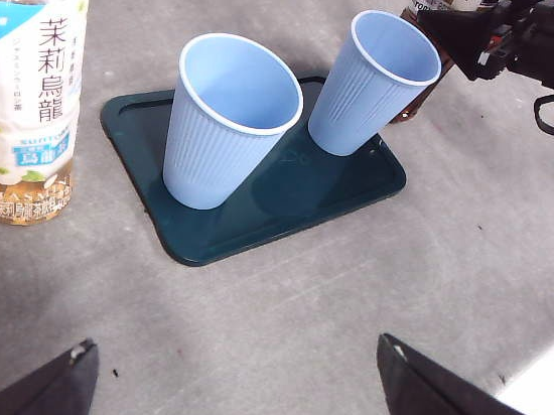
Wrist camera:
- From the wrist cam's point of view, where is the bottle near (13, 50) relative to the gripper's aim, horizontally and vertically (centimetres)? Roughly is fine.
= left by 9 and up by 8
- The tray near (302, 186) is on the left or the right of the end effector?
= right
- Along the gripper's pointing direction, how far is the fingertip plane from the bottle near (13, 50) (centimetres)? Roughly is fine.
= 10
- Would the hand remain short of the tray following a 41 centimetres forward move along its axis? Answer yes or no.
= No.
